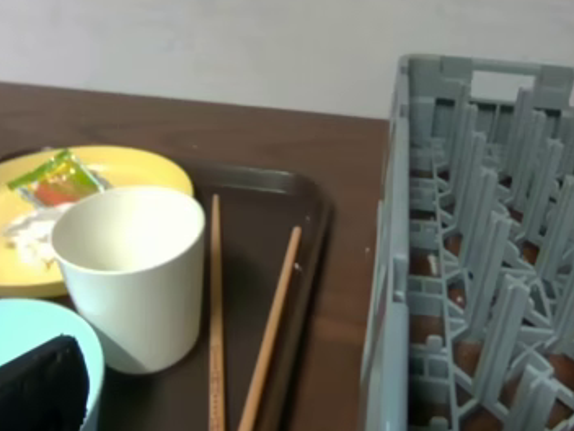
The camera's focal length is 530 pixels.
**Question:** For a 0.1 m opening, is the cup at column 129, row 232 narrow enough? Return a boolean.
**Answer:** true

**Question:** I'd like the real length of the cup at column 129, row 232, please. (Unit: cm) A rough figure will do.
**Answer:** 10 cm

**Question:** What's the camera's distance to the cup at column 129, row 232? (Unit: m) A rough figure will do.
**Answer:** 0.31 m

